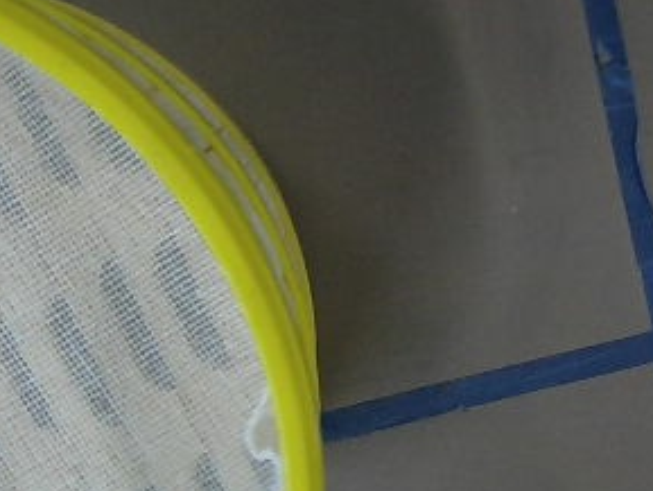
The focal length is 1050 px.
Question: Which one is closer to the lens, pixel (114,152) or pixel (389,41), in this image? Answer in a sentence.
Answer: Pixel (114,152) is closer.

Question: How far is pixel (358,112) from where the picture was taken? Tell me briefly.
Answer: 31.3 cm or so.

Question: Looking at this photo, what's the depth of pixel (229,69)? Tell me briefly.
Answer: 31.0 cm from the camera.

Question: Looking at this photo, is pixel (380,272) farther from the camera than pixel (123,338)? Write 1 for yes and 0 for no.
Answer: 1

